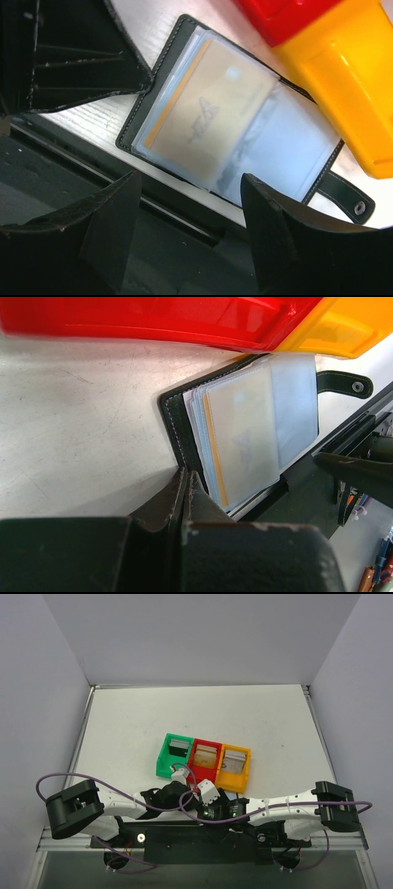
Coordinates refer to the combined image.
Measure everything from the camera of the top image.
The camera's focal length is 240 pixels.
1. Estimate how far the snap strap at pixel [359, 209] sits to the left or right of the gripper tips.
0.121 m to the right.
